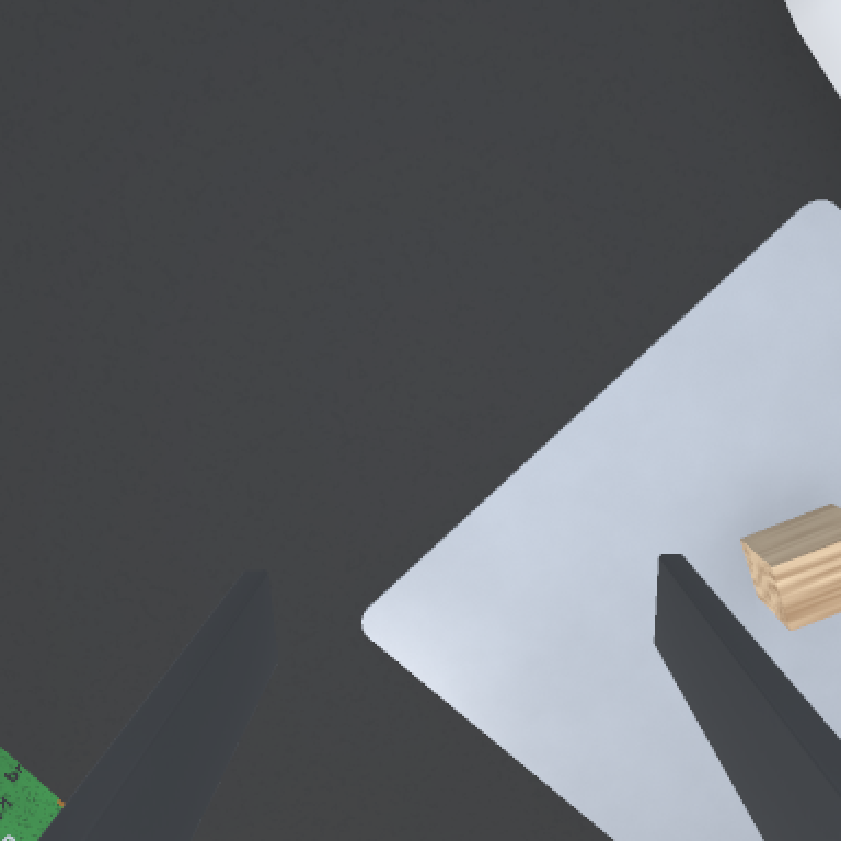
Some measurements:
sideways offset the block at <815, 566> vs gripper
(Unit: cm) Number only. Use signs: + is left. -14.2
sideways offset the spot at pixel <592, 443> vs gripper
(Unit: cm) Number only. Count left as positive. -5.5
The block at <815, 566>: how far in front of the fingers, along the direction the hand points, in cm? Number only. 10.0
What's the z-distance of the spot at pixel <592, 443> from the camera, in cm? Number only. 23.5
